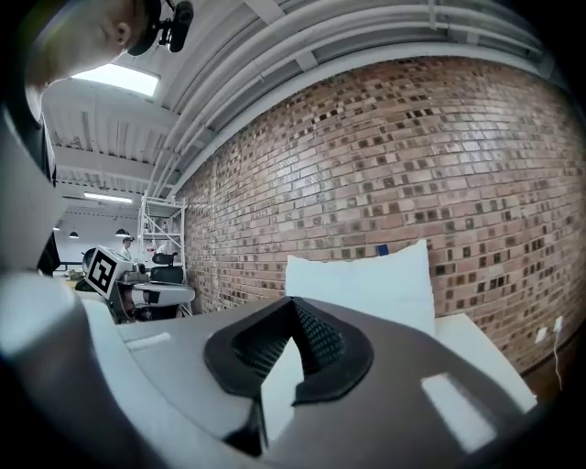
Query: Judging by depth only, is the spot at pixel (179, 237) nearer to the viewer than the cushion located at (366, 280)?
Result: nope
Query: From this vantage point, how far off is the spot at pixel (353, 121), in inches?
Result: roughly 24.9 inches
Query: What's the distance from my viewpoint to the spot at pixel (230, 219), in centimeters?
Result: roughly 112.7 centimeters
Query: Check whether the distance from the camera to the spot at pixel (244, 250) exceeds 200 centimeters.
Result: nope
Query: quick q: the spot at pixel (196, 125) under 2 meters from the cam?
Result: yep
